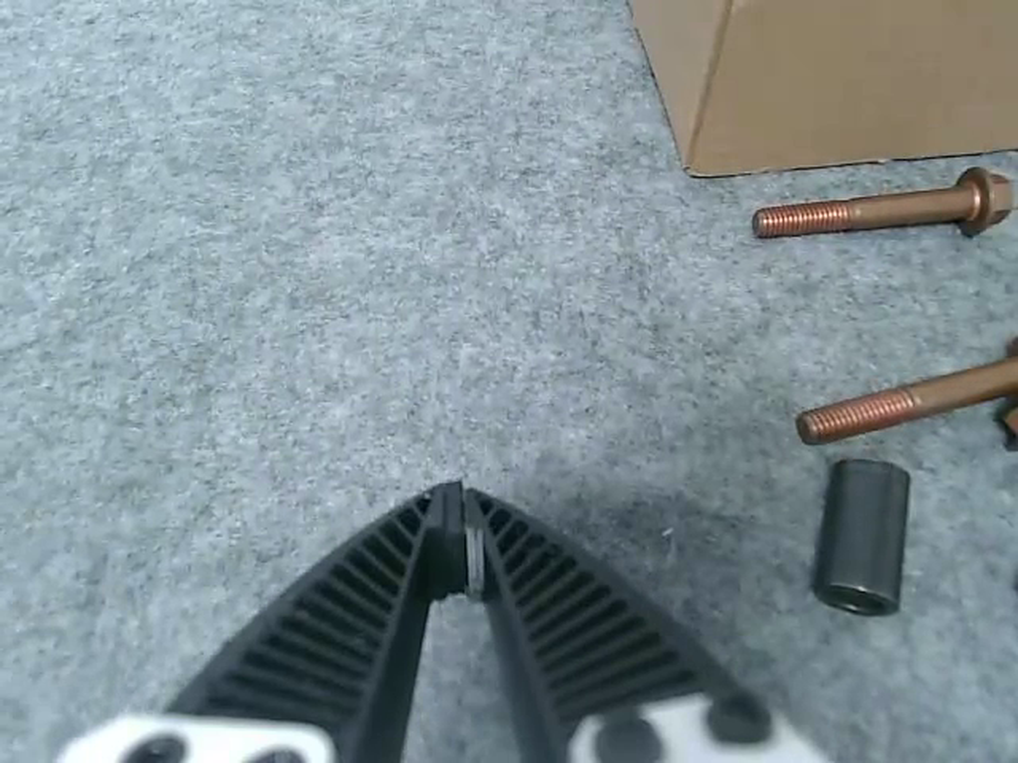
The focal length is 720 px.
To slide the bolt at pixel [875, 209] to the nearest side edge of the photo, which way should it move, right or left?
[A] left
[B] right

B

With sorted(objs, key=lambda o: o.x), would the bolt at pixel [875, 209] appear before or after a detection at the image's centre column?
[A] before
[B] after

B

